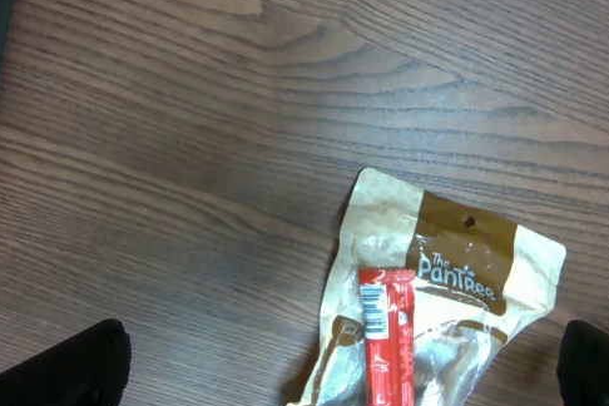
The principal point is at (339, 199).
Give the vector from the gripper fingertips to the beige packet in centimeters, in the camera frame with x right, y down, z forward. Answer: (9.4, 0.6, 16.3)
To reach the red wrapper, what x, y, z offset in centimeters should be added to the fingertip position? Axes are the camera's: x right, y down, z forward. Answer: (2.9, 1.7, 14.9)
